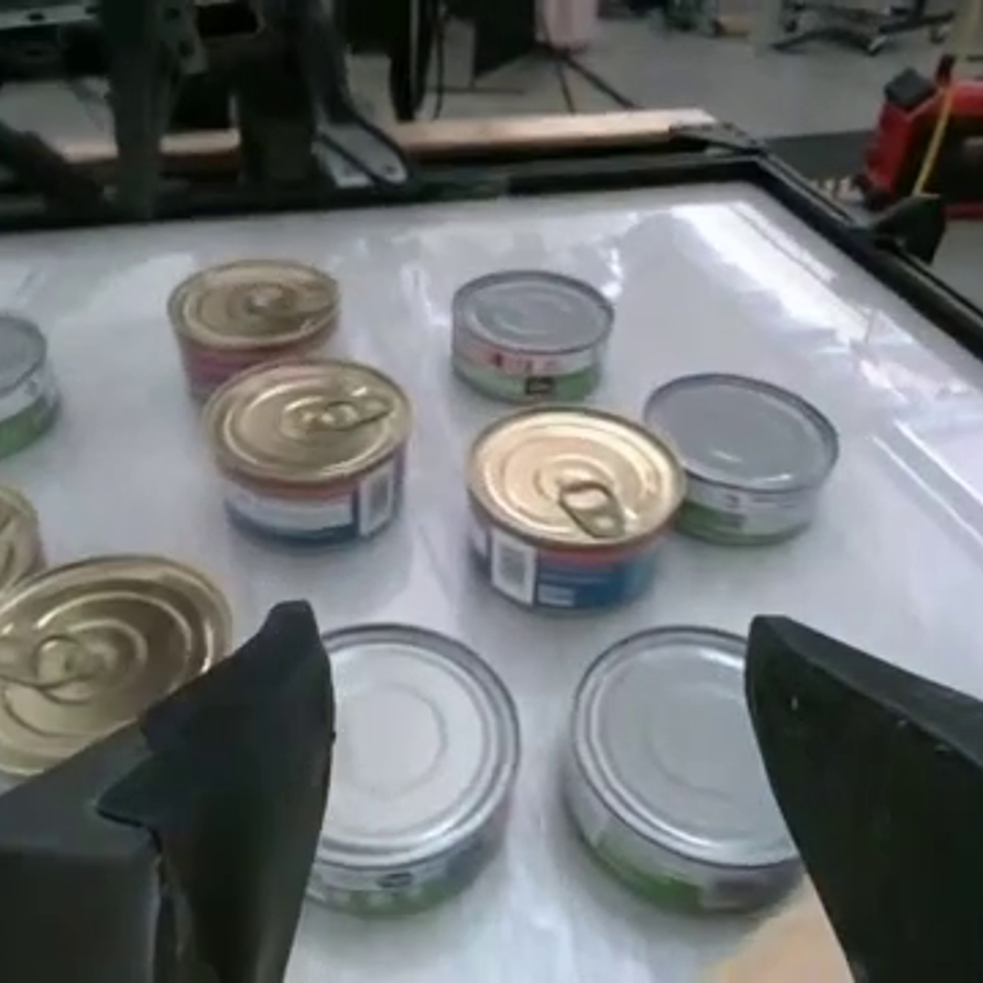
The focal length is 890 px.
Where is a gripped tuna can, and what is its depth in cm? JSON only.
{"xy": [427, 752], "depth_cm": 26.2}
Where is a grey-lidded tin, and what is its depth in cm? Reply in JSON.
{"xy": [667, 793], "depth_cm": 25.6}
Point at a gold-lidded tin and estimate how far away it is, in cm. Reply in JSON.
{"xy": [110, 629], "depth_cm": 27.9}
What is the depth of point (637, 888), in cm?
26.1
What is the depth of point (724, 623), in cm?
34.8
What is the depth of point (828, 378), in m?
0.484
